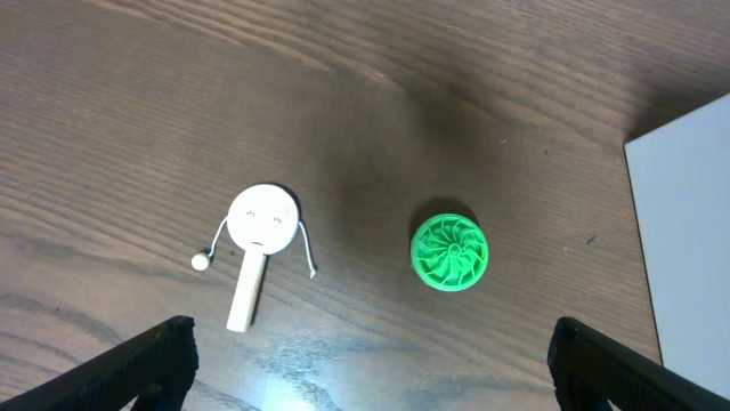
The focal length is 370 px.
Query: How far into the scene is the spot at pixel column 222, row 169, counting from the camera, in centimeters? A rough figure will do. Reply in plain English.
Result: Around 28 cm.
Query: The spot at pixel column 95, row 103 — depth, in centimeters? A rough figure will do. Reply in plain English.
Result: 29 cm, roughly.
Query: What's the camera's distance to the spot at pixel column 89, row 335, in centimeters? A rough figure will do. Reply in plain English.
Result: Roughly 26 cm from the viewpoint.
Query: Tell me if the spot at pixel column 186, row 328 is farther away than the spot at pixel column 472, row 169. True or false?
Result: False
